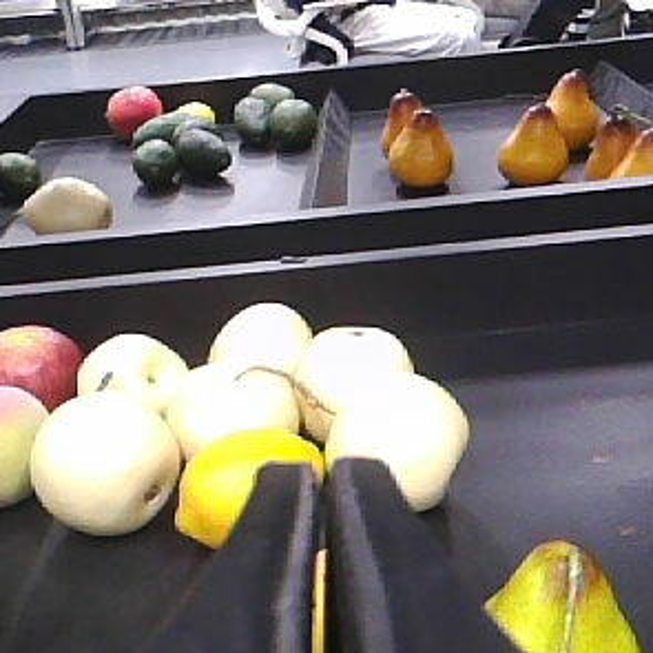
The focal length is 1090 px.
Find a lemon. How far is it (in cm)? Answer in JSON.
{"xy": [218, 479], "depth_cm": 60.2}
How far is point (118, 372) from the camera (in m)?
0.715
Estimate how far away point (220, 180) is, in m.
1.364
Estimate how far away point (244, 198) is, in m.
1.287
